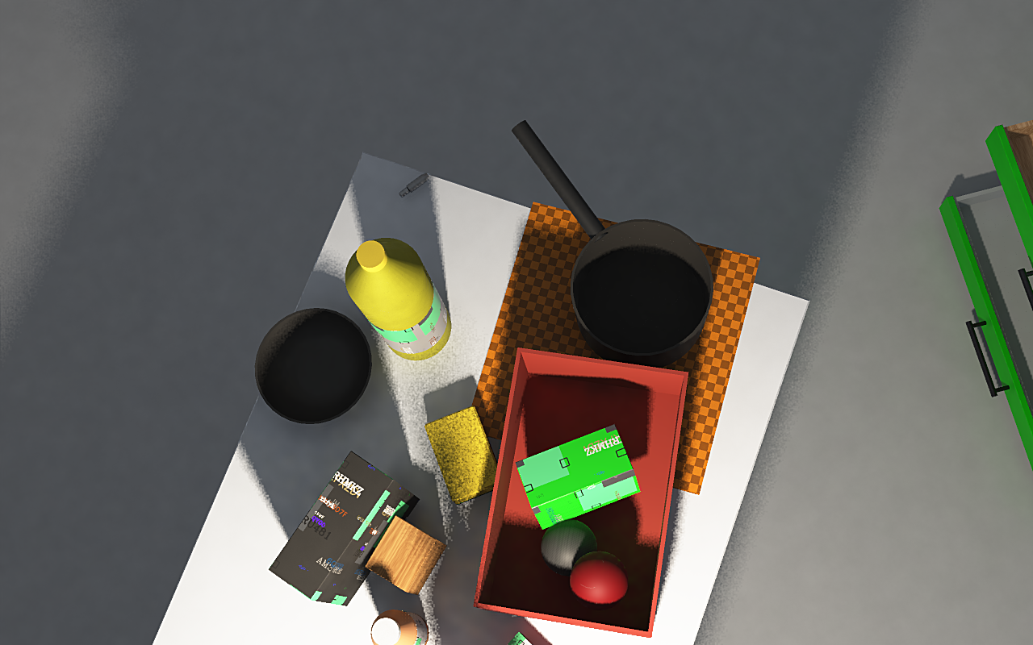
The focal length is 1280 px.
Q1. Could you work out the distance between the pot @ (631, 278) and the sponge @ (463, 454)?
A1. 0.31 m

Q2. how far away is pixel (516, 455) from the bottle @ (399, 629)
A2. 0.28 m

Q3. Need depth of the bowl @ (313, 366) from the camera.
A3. 1.63 m

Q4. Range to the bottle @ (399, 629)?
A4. 1.40 m

